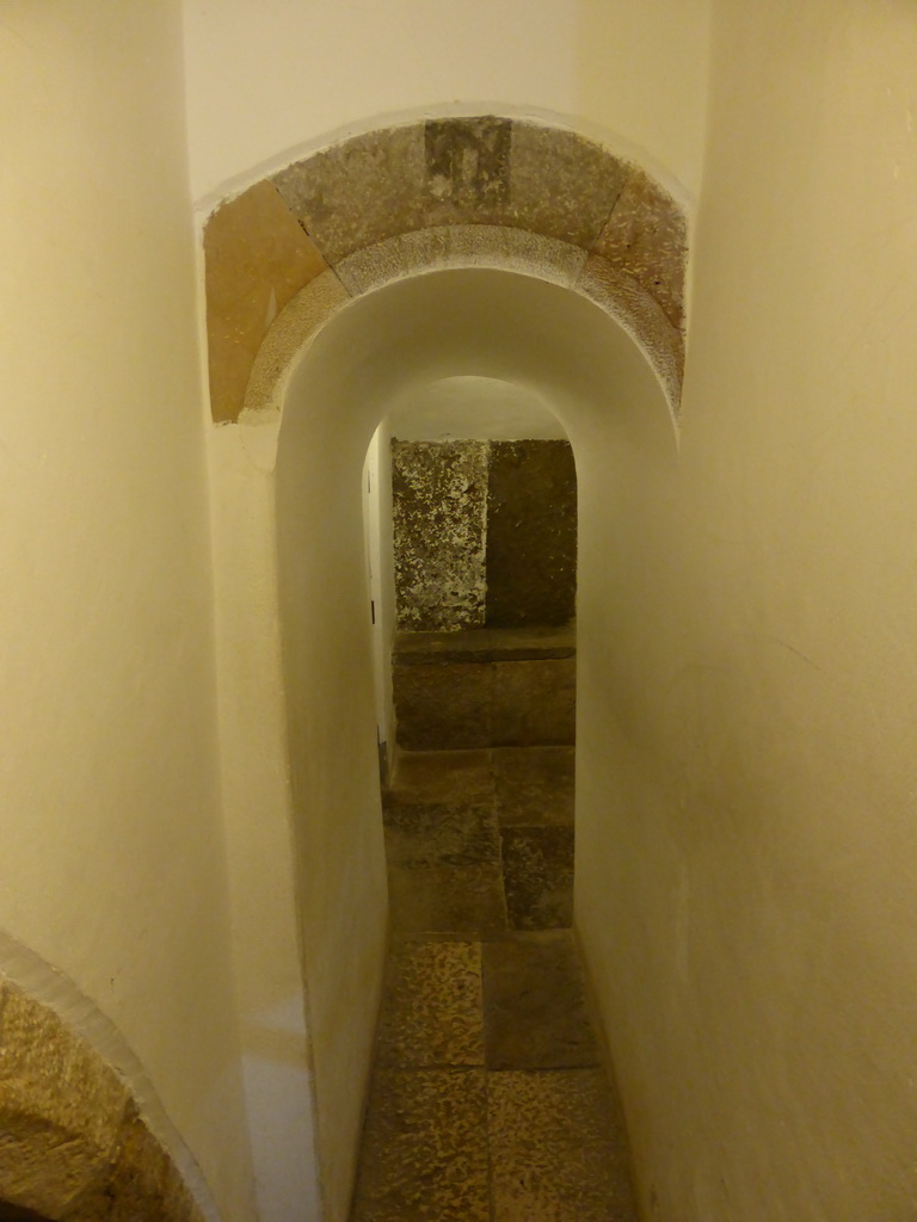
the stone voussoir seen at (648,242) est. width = 0.16 metres.
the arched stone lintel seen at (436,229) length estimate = 0.81 metres.
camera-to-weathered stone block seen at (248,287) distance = 1.74 metres.
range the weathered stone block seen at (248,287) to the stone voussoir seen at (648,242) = 0.69 metres.
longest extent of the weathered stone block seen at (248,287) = 0.41 metres.
